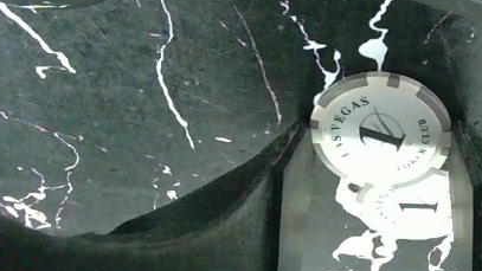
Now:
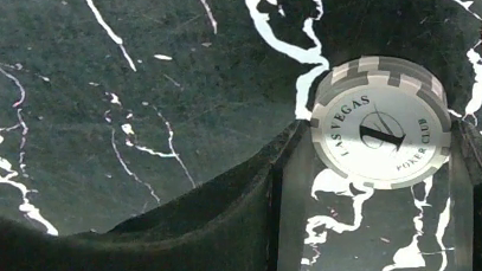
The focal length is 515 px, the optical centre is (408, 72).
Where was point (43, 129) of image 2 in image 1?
[88, 190]
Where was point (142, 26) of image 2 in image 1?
[211, 114]
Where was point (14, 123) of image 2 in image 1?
[61, 184]
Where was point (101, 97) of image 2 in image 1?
[153, 167]
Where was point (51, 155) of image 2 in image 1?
[89, 212]
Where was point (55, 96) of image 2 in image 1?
[108, 164]
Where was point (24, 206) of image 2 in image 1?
hidden
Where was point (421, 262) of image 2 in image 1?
out of view
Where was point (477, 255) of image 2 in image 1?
on the gripper
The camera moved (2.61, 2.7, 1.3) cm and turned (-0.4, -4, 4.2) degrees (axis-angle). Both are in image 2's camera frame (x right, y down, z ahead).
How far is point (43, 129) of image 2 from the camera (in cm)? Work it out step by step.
Same point in image 1: (88, 190)
Lens distortion: too large to triangulate
Estimated depth ≈ 16.3 cm
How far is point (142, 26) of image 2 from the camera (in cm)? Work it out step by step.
Same point in image 1: (211, 114)
Lens distortion: small
Corrected for the turn = (211, 114) rotated by (0.4, 4, -4.2) degrees = (255, 122)
Parallax in x = 255 − 142 = 113 px
Pixels from centre = 255 − 408 = -153 px
Depth = (focal length × move right − pixels from centre × move ahead) / parallax = (515 × 2.61 − (-153) × 1.3) / 113 = (1344.15 − (-198.9)) / 113 = 1543.05 / 113 = 13.7 cm
